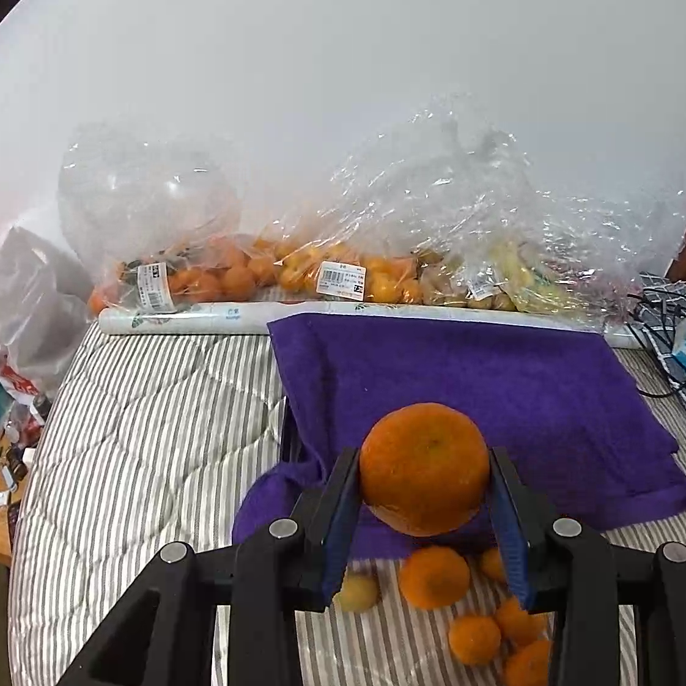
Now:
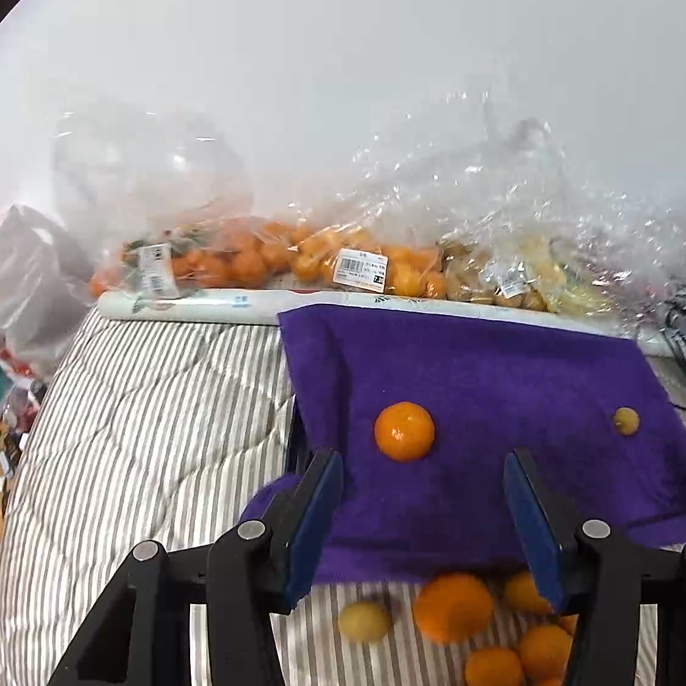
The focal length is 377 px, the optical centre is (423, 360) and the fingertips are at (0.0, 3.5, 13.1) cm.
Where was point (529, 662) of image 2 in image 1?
[509, 631]
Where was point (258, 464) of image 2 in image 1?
[255, 459]
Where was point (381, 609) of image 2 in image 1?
[369, 582]
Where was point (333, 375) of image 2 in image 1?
[320, 376]
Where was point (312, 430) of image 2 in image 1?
[303, 426]
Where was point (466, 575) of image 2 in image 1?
[444, 548]
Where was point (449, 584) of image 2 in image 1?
[429, 556]
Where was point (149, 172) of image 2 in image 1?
[147, 198]
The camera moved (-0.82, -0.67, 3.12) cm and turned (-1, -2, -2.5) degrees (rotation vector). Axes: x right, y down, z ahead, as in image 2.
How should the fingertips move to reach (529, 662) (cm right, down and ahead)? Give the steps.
In image 1: (509, 631)
Lens distortion: too large to triangulate
Depth ≈ 15.6 cm
Right of the camera ≈ 6.0 cm
Down from the camera ≈ 17.1 cm
Offset = (right, down, depth) − fingertips = (6.0, 17.1, 15.6) − (0.0, 3.5, 13.1) = (6.0, 13.6, 2.5) cm
Between the fingers? no
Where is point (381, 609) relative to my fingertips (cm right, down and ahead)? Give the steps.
In image 1: (369, 582)
Lens distortion: too large to triangulate
Depth ≈ 17.3 cm
Right of the camera ≈ -2.3 cm
Down from the camera ≈ 13.7 cm
Offset = (right, down, depth) − fingertips = (-2.3, 13.7, 17.3) − (0.0, 3.5, 13.1) = (-2.3, 10.2, 4.2) cm
Between the fingers? no
